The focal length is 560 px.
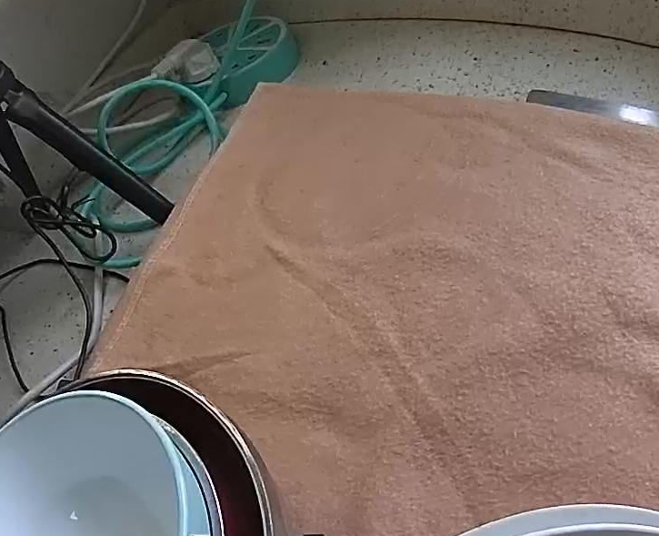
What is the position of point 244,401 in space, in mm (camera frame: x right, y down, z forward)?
(-39, 62, 253)

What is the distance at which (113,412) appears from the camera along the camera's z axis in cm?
15.7

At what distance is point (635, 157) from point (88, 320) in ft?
1.171

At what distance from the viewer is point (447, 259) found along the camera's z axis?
0.869 feet

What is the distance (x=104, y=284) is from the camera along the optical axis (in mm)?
387

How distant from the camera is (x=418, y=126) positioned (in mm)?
333

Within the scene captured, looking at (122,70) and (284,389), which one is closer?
(284,389)

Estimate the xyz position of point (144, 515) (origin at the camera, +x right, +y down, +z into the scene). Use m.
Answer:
(-0.056, 0.074, 0.151)

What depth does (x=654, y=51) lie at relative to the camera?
0.377 metres

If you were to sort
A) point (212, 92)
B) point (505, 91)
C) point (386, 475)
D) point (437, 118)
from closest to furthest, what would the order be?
1. point (386, 475)
2. point (437, 118)
3. point (505, 91)
4. point (212, 92)

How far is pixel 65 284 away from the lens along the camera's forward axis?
1.328 ft

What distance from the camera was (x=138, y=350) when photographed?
28.7 centimetres

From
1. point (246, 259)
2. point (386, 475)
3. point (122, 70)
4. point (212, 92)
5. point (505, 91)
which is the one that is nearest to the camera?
point (386, 475)

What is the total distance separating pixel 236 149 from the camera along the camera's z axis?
362 millimetres

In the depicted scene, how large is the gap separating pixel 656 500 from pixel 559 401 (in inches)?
2.24

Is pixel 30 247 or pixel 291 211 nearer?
pixel 291 211

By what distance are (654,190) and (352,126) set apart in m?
0.183

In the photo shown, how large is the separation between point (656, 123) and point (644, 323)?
187mm

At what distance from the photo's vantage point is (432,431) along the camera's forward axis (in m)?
0.217

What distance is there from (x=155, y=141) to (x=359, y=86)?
0.165 metres

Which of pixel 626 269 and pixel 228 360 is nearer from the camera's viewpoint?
pixel 626 269

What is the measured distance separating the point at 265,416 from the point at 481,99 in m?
0.231

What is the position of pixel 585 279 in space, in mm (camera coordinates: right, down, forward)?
(116, 0, 236)
